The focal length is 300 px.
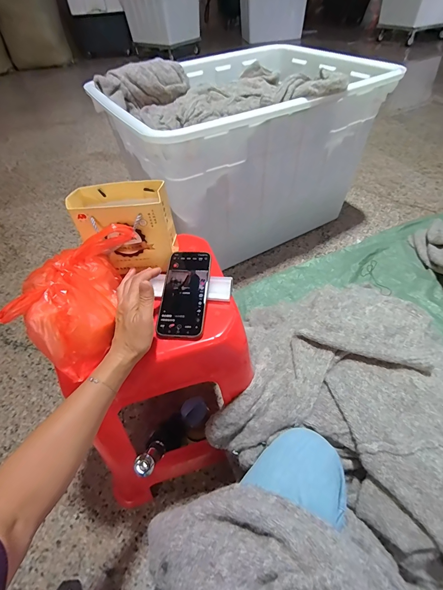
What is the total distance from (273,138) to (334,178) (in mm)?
381

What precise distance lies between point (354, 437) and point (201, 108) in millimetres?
1222

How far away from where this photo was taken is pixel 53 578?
65.4cm

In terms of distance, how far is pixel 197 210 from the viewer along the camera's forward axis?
0.98 metres

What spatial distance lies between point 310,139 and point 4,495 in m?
1.12

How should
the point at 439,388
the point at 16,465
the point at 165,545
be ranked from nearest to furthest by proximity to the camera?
the point at 16,465 < the point at 165,545 < the point at 439,388

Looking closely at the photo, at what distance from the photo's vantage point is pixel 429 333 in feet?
2.46

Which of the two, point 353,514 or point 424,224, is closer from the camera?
point 353,514

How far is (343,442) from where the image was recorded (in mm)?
541

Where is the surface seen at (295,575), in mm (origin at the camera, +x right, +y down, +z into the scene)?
(84, 321, 348)

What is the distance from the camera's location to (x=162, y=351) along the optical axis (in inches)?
18.52

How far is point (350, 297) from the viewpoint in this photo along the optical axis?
2.459 feet

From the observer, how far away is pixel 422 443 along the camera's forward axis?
0.51 meters

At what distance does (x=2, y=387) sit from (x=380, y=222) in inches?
63.38

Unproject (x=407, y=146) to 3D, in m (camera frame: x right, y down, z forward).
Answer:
(1.089, -0.873, 1.784)

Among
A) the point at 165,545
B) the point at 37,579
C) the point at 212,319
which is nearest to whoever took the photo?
the point at 165,545

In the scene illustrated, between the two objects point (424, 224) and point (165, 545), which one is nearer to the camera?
point (165, 545)

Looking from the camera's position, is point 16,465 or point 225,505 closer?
point 16,465

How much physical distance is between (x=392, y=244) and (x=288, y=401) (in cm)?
100.0

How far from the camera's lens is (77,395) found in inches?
15.29

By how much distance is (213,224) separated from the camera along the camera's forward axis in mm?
1053

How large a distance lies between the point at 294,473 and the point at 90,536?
1.811ft

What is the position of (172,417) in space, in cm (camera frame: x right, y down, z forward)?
(-13.8, 34.5, 85.7)
